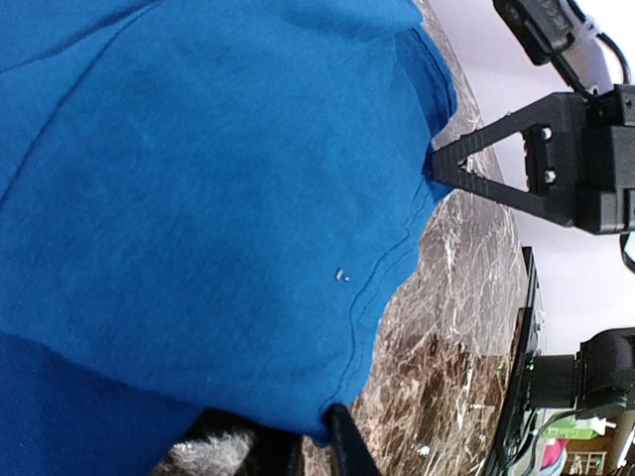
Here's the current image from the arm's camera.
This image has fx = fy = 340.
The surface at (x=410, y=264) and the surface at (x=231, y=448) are 10.3 centimeters apart.
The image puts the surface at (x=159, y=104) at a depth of 6.6 centimeters.
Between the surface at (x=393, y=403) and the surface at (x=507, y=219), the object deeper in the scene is the surface at (x=507, y=219).
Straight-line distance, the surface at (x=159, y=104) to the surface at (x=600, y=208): 16.4 centimeters.
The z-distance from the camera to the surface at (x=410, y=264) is 14.4 centimeters.
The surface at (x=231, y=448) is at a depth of 8.0 centimeters.
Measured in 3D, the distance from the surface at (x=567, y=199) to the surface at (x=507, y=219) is 22.6 centimeters.
